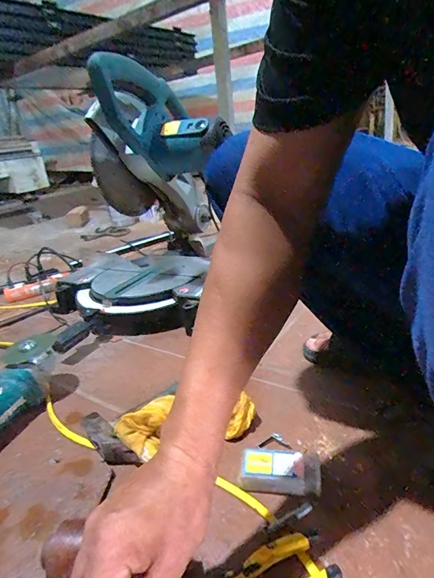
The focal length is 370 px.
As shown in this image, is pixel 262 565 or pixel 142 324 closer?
pixel 262 565

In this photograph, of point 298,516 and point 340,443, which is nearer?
point 298,516

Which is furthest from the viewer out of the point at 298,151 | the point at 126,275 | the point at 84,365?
the point at 126,275

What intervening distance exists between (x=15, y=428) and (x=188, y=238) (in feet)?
2.164

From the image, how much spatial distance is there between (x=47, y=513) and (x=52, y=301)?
0.726 meters

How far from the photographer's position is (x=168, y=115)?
86.5cm

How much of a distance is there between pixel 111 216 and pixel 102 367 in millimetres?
1505

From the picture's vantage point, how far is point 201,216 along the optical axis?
3.336 feet

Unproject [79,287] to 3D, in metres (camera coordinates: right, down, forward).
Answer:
(-0.362, -0.005, 0.984)

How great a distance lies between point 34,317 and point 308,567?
0.865 meters

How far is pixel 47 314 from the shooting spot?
3.245ft

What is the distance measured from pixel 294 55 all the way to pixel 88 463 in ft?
1.700

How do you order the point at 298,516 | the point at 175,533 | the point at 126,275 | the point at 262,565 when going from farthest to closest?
the point at 126,275 > the point at 298,516 > the point at 262,565 > the point at 175,533

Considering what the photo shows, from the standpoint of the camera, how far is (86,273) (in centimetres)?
101.8

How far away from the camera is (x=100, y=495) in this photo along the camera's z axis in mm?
456

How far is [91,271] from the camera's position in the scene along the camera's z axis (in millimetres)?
1022

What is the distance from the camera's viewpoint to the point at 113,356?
2.512 feet

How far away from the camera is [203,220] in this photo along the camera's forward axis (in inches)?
40.28

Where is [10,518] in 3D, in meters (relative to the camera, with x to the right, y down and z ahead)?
(-0.241, 0.268, 0.436)

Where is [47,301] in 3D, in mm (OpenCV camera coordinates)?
(-487, 35, 1072)

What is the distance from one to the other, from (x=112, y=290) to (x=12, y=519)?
529mm

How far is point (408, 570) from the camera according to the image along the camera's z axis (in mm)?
347

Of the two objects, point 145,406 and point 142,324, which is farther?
point 142,324
